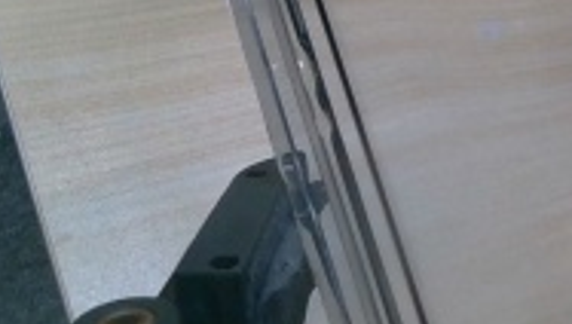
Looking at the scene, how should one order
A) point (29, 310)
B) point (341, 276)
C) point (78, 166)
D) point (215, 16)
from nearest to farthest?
point (341, 276) → point (78, 166) → point (215, 16) → point (29, 310)

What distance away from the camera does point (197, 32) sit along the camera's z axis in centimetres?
15.5

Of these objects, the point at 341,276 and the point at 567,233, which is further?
the point at 567,233

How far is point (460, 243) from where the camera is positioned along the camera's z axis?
5.70 inches

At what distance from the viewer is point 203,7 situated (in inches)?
6.24

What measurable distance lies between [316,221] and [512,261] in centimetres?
7.4

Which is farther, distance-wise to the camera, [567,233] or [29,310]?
[29,310]

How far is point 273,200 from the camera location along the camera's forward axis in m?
0.089

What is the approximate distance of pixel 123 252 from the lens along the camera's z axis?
130 millimetres

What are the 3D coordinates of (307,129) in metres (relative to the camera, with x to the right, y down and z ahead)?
(0.003, -0.004, 0.092)

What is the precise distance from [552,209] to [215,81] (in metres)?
0.085

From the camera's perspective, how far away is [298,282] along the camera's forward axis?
9.1 centimetres

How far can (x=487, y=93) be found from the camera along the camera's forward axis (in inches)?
6.57

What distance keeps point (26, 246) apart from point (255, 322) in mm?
773

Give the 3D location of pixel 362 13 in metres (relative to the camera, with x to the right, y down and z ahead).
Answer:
(0.020, -0.038, 0.169)

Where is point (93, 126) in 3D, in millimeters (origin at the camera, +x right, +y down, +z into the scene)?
(-37, -7, 140)

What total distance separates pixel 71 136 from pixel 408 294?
0.074m

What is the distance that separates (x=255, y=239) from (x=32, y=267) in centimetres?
76.2

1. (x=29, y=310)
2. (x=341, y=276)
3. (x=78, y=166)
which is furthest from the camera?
(x=29, y=310)

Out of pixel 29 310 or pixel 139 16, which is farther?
pixel 29 310

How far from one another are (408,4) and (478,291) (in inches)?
3.11

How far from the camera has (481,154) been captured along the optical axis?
15.7cm

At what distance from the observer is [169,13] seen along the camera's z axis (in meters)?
0.156
